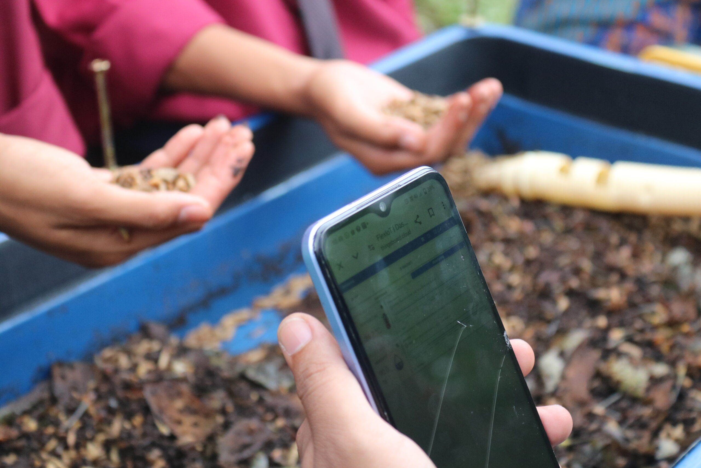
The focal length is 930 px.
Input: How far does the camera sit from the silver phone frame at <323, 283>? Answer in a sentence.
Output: In camera coordinates, the silver phone frame at <323, 283> has a depth of 446 millimeters.
